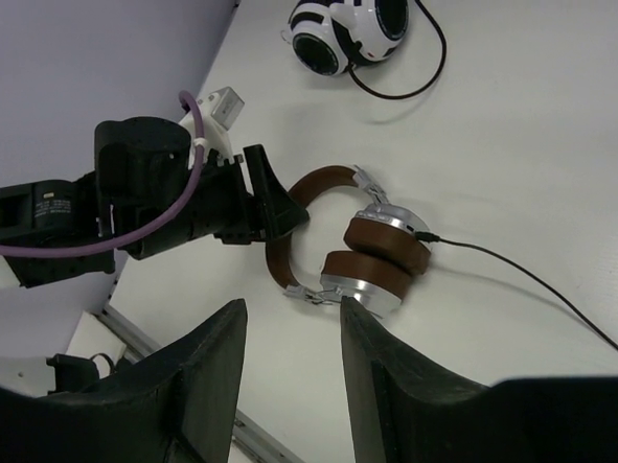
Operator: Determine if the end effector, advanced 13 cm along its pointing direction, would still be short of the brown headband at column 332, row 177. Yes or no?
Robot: yes
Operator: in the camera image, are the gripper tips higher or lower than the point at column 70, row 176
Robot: lower
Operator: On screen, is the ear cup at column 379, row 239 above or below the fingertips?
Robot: above
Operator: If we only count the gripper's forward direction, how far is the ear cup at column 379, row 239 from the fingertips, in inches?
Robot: 6.1 in
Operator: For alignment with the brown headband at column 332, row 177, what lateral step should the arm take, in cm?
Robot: right by 3.5 cm
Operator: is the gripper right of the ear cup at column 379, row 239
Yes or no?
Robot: no
